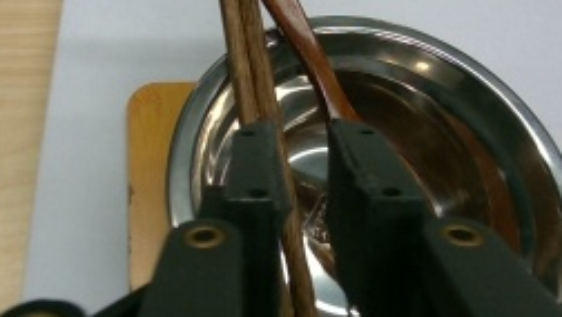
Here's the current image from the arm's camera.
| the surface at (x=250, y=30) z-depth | 16.2 cm |
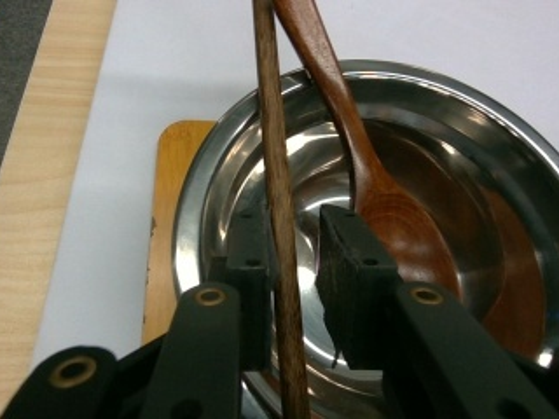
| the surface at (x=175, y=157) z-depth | 16.3 cm |
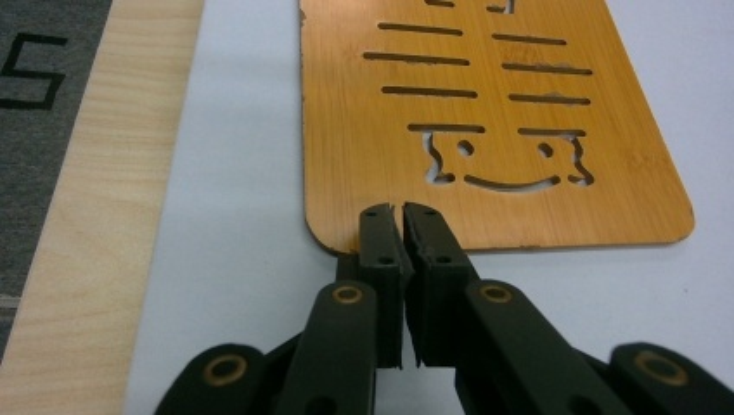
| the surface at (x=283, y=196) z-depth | 10.0 cm |
